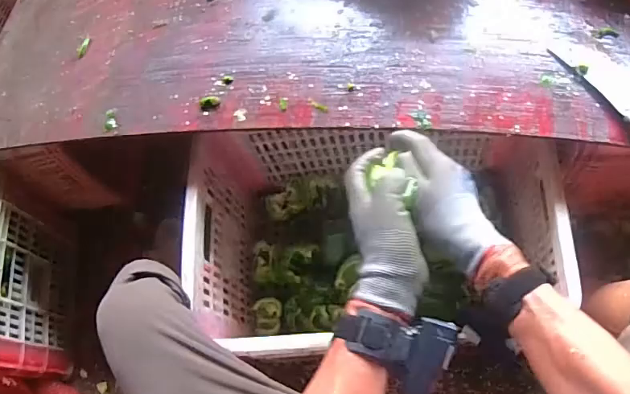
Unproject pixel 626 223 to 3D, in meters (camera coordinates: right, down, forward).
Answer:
(0.569, 0.037, 0.784)

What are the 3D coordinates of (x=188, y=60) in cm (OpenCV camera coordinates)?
(-20.1, -20.5, 71.8)

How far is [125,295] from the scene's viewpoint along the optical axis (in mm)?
508

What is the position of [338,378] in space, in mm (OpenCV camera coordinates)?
(14, 142, 376)

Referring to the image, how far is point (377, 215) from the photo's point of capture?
42.3cm

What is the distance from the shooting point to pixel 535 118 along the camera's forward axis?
0.566m

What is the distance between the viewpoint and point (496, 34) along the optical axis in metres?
0.629

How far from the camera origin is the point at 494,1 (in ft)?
2.137

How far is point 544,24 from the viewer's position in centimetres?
62.8

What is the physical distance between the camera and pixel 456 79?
24.09 inches

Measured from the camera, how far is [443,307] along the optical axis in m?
0.790

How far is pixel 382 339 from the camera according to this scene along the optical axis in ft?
1.271
